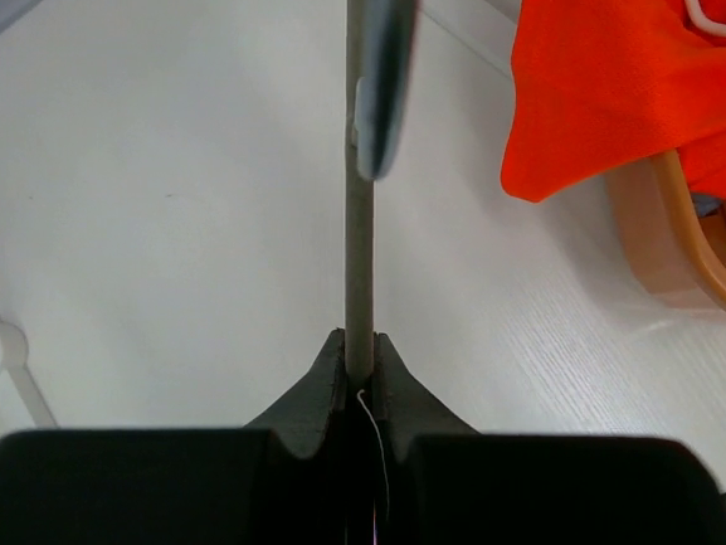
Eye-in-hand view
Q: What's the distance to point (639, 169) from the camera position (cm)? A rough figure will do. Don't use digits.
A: Twenty-four centimetres
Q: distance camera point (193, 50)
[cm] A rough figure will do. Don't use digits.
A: Forty-eight centimetres
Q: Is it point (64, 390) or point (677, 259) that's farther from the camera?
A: Point (64, 390)
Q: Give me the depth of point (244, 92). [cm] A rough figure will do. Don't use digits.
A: Forty-six centimetres
